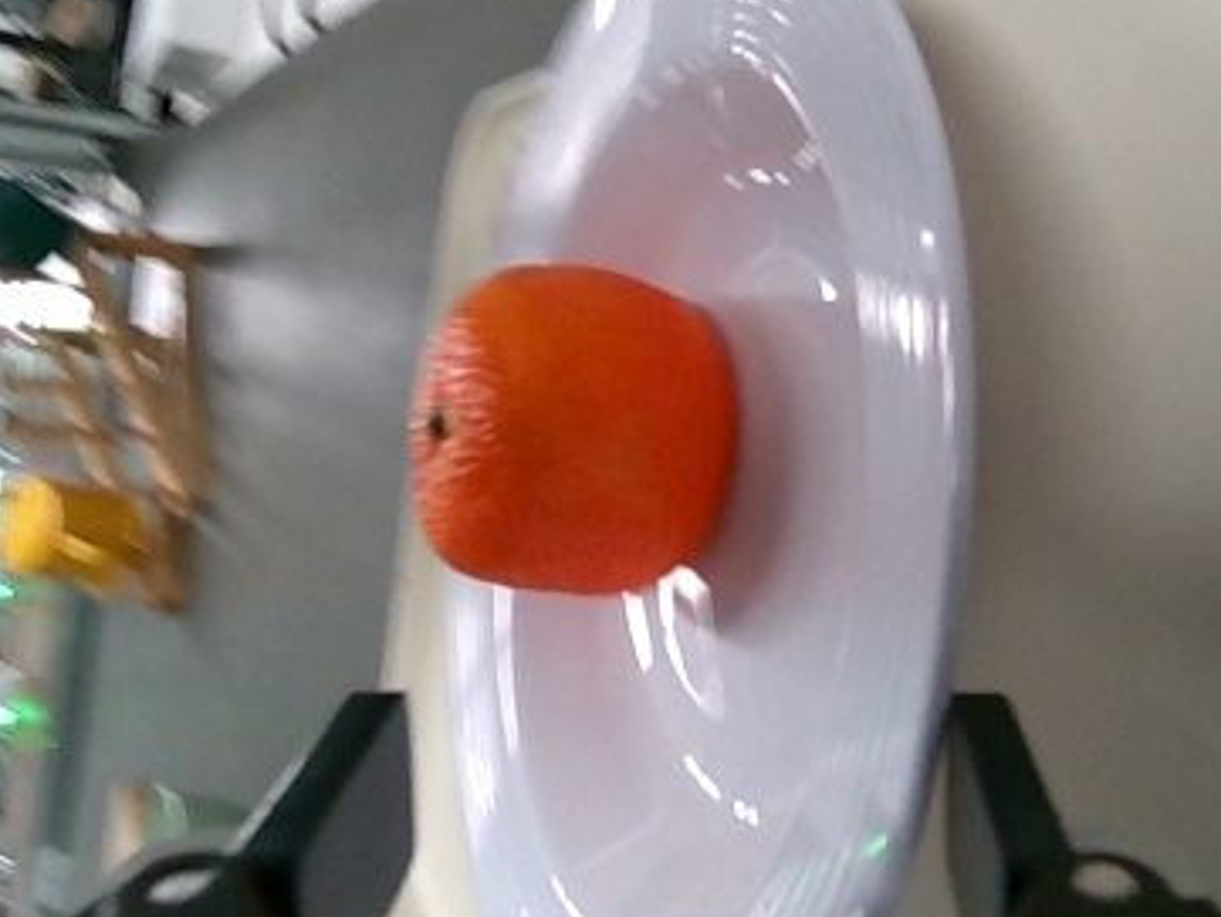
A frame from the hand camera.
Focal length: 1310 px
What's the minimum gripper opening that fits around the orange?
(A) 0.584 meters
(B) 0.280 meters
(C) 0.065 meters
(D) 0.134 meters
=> C
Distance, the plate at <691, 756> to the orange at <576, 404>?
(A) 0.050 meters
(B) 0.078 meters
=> B
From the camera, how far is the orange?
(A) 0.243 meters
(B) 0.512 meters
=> A
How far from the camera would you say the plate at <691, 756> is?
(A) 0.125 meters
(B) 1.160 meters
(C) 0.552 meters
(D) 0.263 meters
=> D
